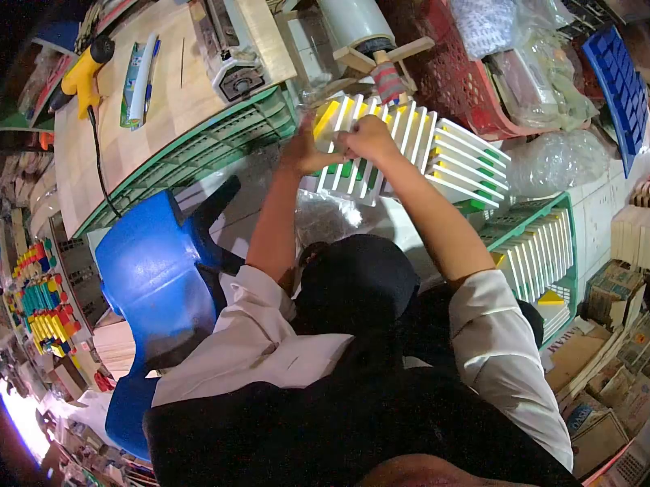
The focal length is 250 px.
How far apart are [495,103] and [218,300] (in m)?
0.62

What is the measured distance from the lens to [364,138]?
335mm

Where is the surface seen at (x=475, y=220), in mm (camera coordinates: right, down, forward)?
(460, -72, 664)

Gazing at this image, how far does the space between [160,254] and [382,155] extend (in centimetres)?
40.0

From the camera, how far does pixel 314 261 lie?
0.35 metres

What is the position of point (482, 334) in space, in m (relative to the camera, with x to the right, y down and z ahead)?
(0.160, 0.095, 0.207)

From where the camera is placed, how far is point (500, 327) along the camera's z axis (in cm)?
19.9

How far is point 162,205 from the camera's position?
366 millimetres

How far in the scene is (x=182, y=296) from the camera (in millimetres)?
379

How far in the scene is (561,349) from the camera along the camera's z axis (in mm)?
641

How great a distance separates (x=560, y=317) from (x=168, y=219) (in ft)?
3.60

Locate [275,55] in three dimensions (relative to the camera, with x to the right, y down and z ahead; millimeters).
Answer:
(-83, -280, 292)

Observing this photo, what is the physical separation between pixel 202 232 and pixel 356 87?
53.8cm

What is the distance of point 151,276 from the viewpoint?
1.237 feet

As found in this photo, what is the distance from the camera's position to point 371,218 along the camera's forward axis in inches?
26.08

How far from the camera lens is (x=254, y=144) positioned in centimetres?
57.3

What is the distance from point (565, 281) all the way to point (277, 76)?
3.048ft
